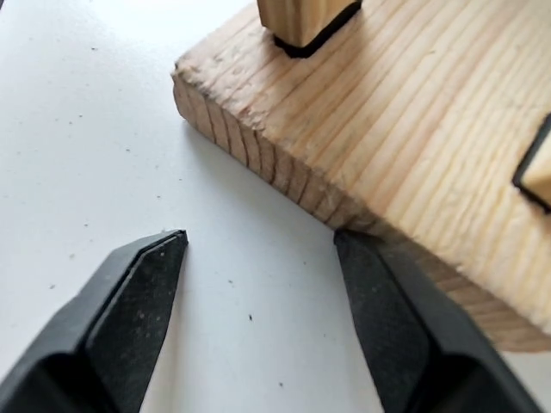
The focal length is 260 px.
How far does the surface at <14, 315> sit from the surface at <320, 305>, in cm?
Best guess: 10 cm.
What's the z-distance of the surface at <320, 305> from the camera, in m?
Looks like 0.09 m.
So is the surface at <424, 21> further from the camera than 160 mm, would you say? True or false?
False.
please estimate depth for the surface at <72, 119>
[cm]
About 11 cm from the camera.
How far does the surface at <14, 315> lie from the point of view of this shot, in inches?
3 in from the camera.
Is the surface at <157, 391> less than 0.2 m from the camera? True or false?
True.
